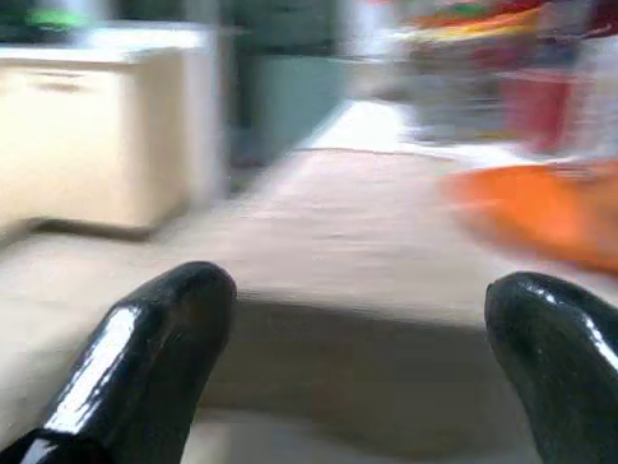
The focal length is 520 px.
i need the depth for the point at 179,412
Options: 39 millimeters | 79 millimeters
79 millimeters
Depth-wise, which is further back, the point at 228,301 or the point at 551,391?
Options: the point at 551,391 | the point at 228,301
the point at 228,301
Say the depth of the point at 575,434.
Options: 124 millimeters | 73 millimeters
73 millimeters
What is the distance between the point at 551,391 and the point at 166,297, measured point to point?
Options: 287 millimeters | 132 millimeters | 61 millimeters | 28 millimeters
61 millimeters
